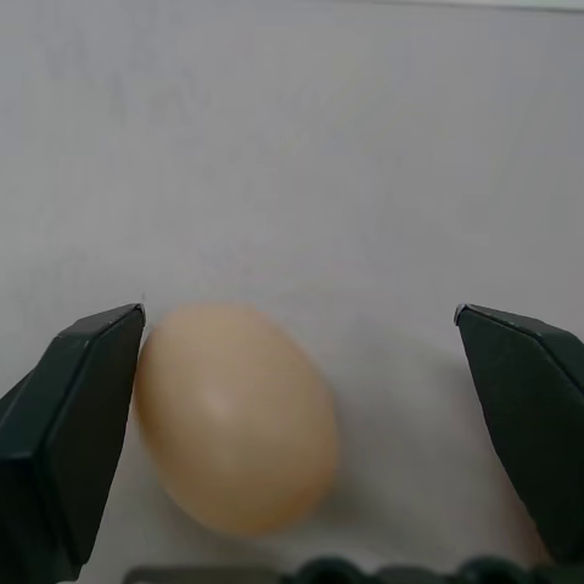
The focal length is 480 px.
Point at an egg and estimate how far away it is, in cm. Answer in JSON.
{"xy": [237, 420], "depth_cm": 8.0}
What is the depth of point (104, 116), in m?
0.149
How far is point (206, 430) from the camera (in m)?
0.081
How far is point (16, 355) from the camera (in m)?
0.112
